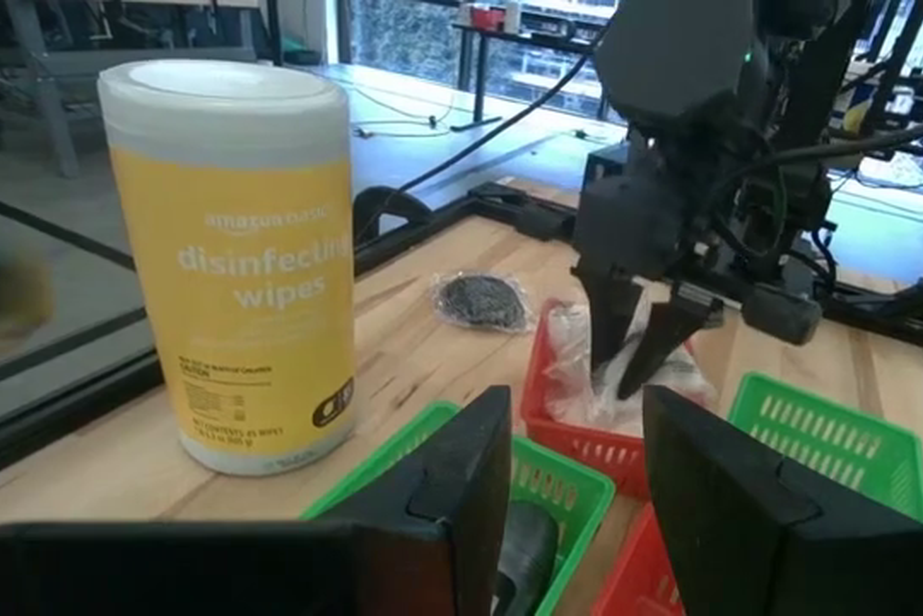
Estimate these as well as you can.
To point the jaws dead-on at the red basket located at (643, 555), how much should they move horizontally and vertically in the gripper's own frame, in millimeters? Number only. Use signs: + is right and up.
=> (+40, -140)
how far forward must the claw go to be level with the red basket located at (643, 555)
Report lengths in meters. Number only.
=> 0.109
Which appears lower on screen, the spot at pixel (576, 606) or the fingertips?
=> the spot at pixel (576, 606)
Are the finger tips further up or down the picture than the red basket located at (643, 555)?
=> up
